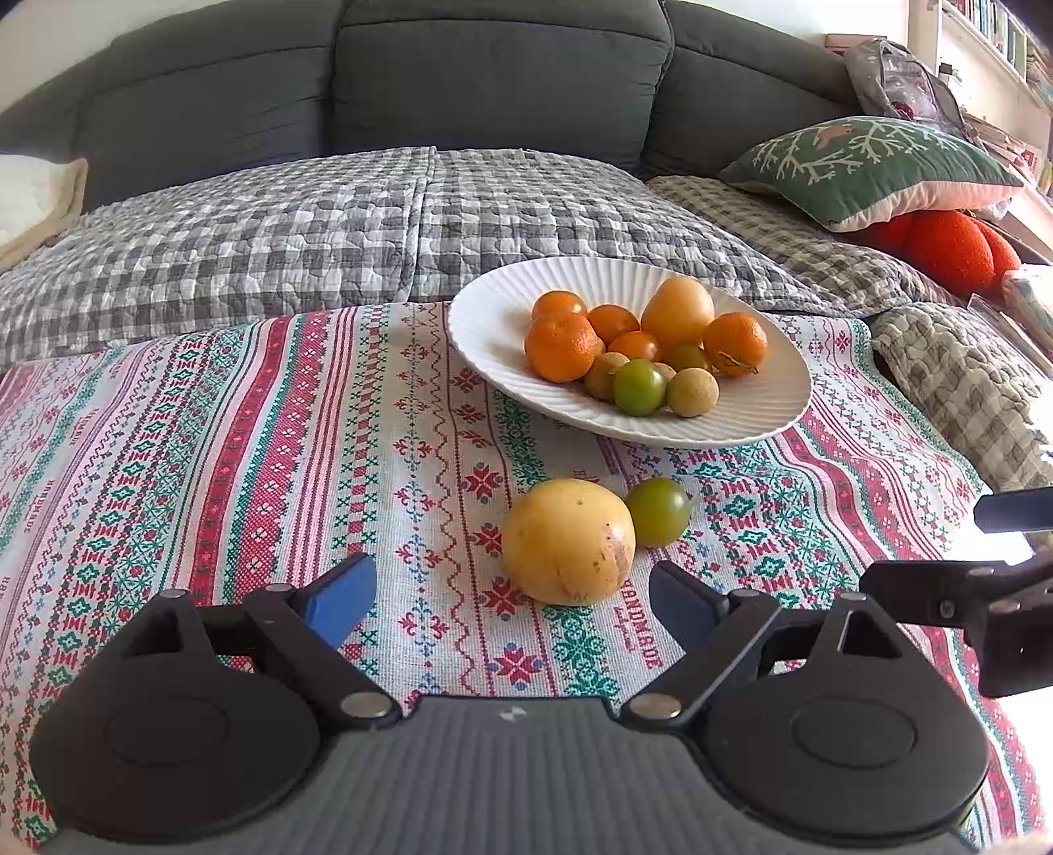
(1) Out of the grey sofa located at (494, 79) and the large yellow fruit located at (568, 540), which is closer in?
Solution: The large yellow fruit.
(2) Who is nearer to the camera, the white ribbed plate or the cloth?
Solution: The cloth.
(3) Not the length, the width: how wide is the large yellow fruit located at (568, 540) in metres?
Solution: ~0.048m.
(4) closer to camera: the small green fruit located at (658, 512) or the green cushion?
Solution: The small green fruit.
